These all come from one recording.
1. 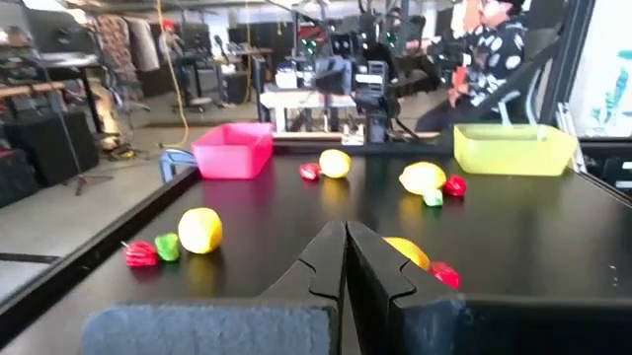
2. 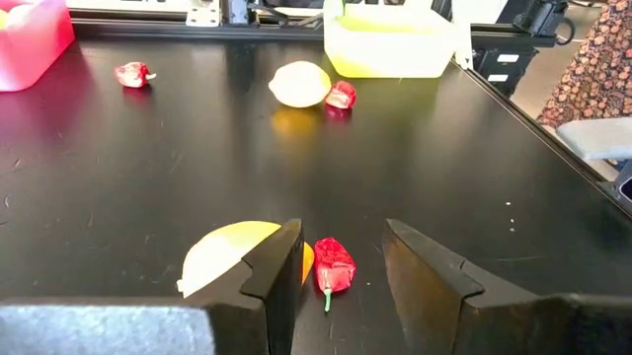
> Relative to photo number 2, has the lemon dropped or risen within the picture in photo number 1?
dropped
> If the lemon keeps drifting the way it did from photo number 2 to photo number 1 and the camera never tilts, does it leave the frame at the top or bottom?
bottom
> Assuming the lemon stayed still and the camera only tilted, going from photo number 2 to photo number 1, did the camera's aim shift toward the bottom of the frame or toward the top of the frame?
toward the top of the frame
